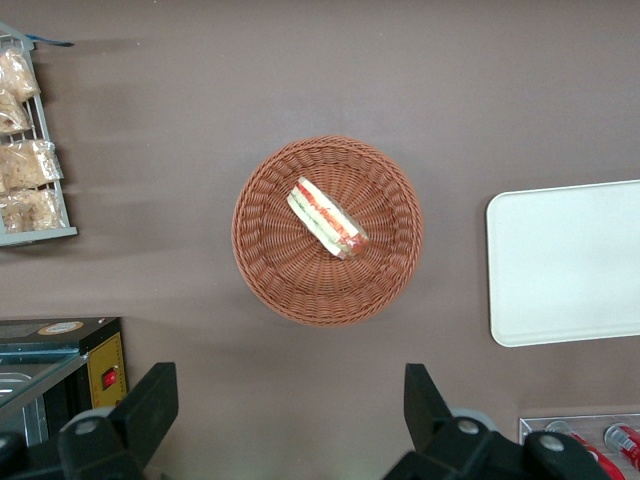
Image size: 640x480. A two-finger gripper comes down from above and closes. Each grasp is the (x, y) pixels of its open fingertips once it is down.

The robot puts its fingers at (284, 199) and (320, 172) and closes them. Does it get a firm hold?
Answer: No

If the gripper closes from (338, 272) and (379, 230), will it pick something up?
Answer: No

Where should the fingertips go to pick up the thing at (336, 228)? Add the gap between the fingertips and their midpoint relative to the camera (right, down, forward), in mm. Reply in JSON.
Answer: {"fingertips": [[311, 247], [355, 206]], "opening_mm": 85, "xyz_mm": [15, -26, 553]}

